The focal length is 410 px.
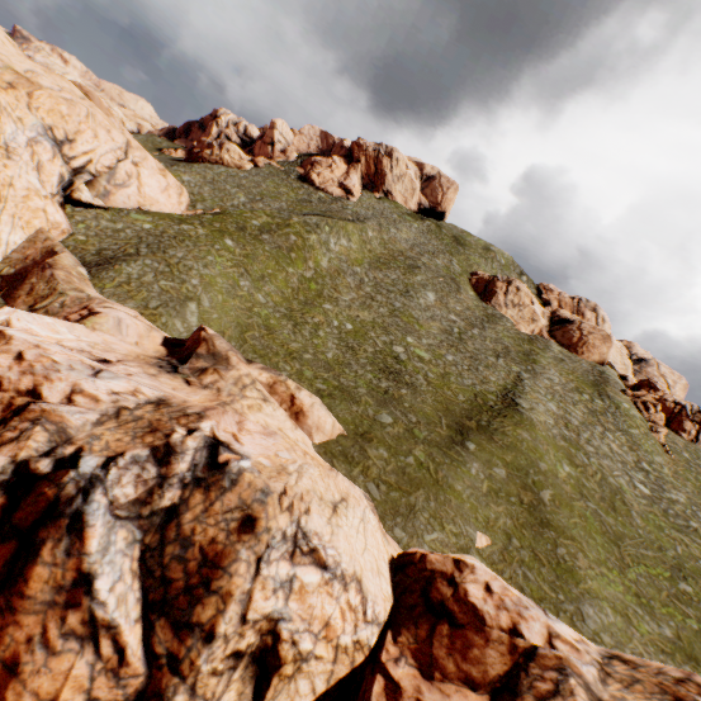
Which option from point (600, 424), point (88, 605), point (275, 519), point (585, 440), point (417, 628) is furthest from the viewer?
point (600, 424)

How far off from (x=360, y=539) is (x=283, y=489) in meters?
3.58

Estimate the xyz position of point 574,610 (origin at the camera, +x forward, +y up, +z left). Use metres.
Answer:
(19.42, -12.59, -10.94)

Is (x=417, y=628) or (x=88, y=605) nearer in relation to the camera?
(x=88, y=605)

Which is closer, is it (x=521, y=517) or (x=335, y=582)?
(x=335, y=582)

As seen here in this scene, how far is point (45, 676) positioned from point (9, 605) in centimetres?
179

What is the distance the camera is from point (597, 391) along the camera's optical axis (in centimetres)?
4826

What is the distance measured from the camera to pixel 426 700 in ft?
35.5

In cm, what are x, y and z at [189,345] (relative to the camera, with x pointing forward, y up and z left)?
(2583, 35, 997)

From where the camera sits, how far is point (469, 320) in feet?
183

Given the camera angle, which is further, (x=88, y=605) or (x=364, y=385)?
(x=364, y=385)

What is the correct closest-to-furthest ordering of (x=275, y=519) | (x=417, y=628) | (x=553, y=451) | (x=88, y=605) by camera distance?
(x=88, y=605) < (x=275, y=519) < (x=417, y=628) < (x=553, y=451)

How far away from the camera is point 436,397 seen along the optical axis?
35.2 meters

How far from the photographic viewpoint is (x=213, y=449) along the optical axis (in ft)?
42.1

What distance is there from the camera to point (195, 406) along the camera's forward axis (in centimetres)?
1467

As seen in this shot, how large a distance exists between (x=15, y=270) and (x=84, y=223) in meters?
8.97

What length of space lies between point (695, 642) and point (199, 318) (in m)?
35.2

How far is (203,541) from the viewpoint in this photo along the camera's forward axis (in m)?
11.5

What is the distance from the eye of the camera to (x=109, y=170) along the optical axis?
3729 centimetres

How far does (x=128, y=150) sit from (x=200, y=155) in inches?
1449

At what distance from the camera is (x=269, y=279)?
4096 cm

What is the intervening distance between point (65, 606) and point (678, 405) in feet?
217

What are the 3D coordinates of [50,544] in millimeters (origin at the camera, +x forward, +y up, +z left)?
(10193, -4646, 7184)
